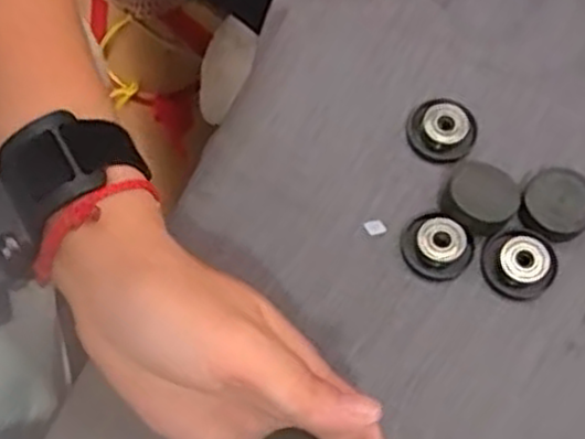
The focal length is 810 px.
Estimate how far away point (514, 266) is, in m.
0.359
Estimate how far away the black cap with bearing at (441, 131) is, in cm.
38.5
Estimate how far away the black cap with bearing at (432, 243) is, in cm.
36.7
